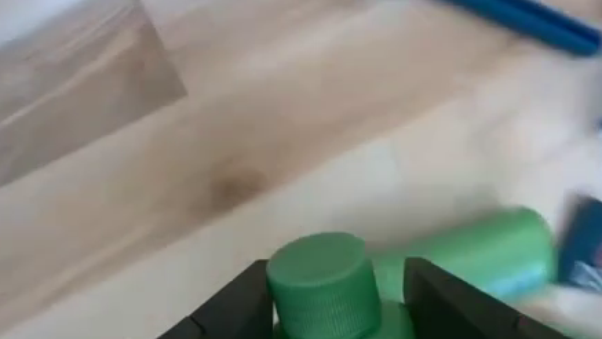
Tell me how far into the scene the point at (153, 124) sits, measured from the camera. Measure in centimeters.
About 15.5cm

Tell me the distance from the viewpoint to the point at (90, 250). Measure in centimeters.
About 15.9cm

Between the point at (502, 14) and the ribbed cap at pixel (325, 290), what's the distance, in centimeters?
About 13.6cm

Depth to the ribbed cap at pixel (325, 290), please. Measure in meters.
About 0.086m

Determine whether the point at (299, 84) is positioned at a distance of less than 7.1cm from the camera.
Nope

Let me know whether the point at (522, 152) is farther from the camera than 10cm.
Yep

